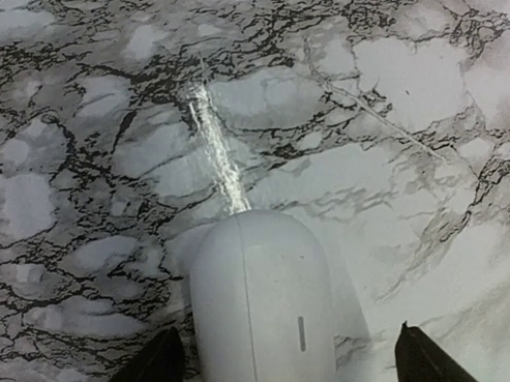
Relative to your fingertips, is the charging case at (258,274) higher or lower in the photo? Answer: Higher.
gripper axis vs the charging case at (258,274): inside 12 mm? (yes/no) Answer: No.
